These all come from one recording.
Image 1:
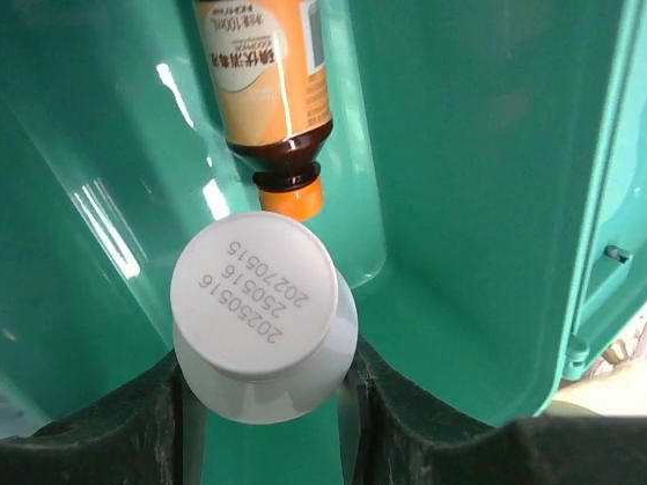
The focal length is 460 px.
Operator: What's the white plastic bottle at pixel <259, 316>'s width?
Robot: 1.7 inches.
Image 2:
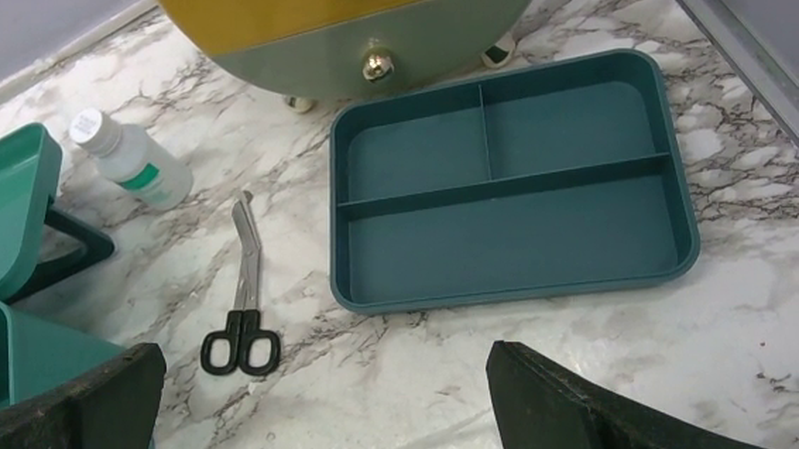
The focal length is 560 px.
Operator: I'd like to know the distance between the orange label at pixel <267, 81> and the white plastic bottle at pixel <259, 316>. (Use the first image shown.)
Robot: 4.1 inches.
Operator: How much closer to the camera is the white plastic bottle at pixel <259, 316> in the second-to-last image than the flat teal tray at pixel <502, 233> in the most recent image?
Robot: 11.2 inches.
